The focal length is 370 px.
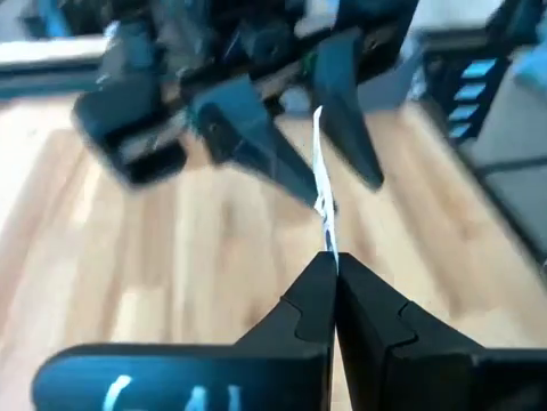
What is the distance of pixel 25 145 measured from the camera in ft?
1.603

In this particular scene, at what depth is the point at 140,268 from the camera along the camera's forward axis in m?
0.344

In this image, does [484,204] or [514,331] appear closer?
[514,331]

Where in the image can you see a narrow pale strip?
(320, 171)

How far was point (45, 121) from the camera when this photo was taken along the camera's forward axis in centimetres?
52.7

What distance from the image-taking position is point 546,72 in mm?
2205

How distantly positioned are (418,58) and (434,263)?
0.985ft

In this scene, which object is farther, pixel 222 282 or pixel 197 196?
pixel 197 196

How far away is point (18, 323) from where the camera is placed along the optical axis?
31.2 cm

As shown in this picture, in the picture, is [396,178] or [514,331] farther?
[396,178]

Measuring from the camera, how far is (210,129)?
0.599ft

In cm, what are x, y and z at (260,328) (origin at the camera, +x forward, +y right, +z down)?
(6.3, -0.2, 2.1)

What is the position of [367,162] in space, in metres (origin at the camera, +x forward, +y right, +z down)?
(0.175, 0.045, -0.021)

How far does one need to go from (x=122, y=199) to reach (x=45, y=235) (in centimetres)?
7.8

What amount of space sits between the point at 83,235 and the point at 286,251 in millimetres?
200

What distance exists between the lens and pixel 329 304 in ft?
0.236

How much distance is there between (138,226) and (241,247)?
0.109 meters

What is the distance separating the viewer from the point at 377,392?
0.066 meters
